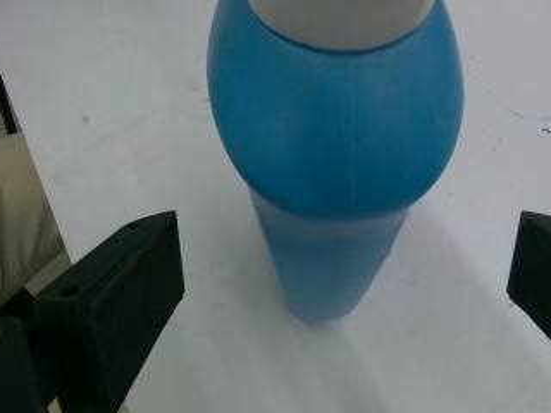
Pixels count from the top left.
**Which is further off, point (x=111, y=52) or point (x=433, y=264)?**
point (x=111, y=52)

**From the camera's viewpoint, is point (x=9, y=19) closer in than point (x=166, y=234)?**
no

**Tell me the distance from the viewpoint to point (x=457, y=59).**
6.8 cm

